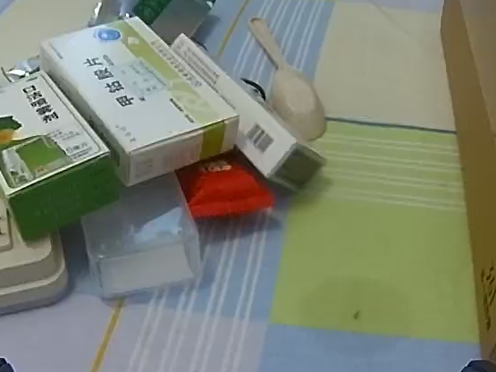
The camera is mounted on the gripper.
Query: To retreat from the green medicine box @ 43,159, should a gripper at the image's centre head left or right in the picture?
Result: right
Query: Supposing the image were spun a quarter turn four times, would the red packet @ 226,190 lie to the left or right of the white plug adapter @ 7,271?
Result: right
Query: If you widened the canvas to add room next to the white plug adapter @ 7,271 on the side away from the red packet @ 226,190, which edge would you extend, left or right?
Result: left
